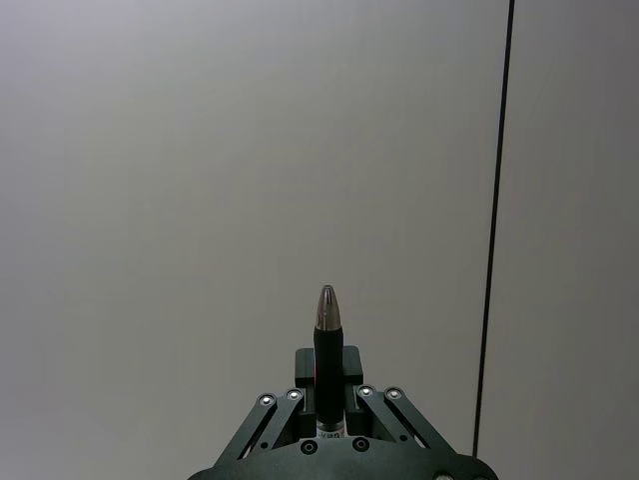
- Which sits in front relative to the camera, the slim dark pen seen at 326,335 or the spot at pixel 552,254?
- Going with the slim dark pen seen at 326,335.
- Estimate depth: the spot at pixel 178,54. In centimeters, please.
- 40.7 centimeters, roughly.
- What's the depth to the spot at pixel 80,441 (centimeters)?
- The camera is 45.0 centimeters from the spot at pixel 80,441.
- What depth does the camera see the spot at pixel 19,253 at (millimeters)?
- Roughly 467 millimeters from the viewpoint.
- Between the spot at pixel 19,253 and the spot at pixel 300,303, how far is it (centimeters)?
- My estimate is 35.5 centimeters.
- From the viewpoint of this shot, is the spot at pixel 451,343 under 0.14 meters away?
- no
